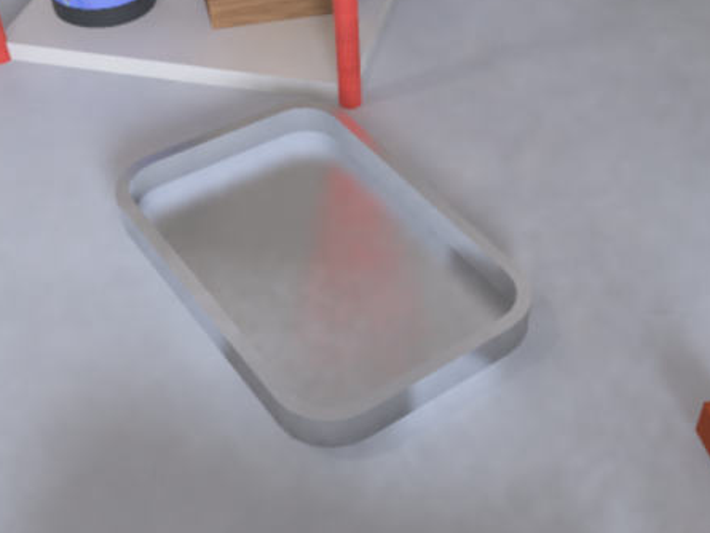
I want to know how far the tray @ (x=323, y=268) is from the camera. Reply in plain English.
571 millimetres or so.
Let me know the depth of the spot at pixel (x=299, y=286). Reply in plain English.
Depth: 562 millimetres.
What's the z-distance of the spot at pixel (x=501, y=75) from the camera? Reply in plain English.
700 millimetres or so.
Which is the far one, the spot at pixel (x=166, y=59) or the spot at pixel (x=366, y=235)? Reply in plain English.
That would be the spot at pixel (x=166, y=59).
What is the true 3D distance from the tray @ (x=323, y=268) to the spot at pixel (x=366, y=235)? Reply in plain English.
Looks like 35 millimetres.
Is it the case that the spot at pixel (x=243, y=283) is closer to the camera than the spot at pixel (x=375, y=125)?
Yes
